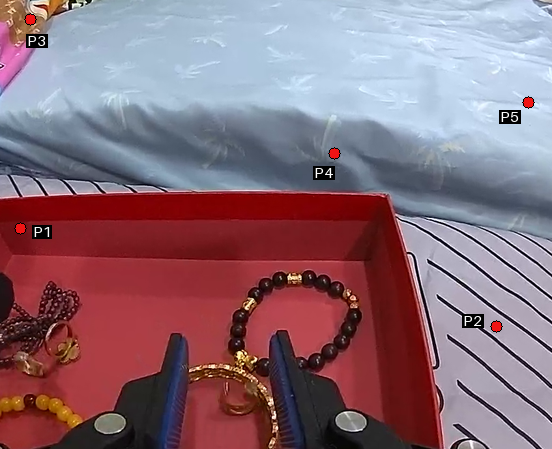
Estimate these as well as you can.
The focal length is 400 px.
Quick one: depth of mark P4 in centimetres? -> Around 30.1 centimeters.
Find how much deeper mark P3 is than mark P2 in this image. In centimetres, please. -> Around 30.7 centimeters.
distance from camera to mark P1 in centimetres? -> Around 21.5 centimeters.
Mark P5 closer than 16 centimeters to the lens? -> No.
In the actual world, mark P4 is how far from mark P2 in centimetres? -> Around 17.0 centimeters.
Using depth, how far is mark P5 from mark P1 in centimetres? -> Around 44.9 centimeters.
